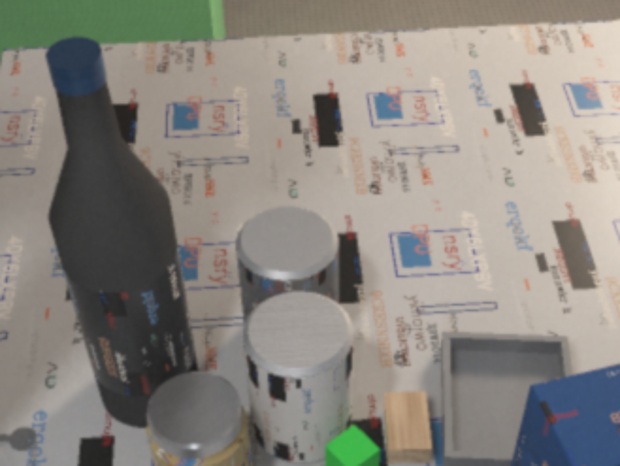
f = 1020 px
Prompt: Please verify whether the lens is less than 150 cm from the block seen at [407, 427]. (Y/N)
Response: Y

Prompt: the depth at the cube seen at [351, 457]? Use cm.
Response: 69.5

Prompt: Would you say the point at [144, 366] or the point at [519, 208] is farther from the camera?
Response: point at [519, 208]

Prompt: Distance of the jar seen at [200, 446] from the lens? Use cm.
Response: 62.6

Prompt: Say which is nearer to the lens: the point at [351, 146] or the point at [283, 293].
Response: point at [283, 293]

Prompt: Of the point at [396, 246] and the point at [311, 304], which is a longer way from the camera?
Response: point at [396, 246]

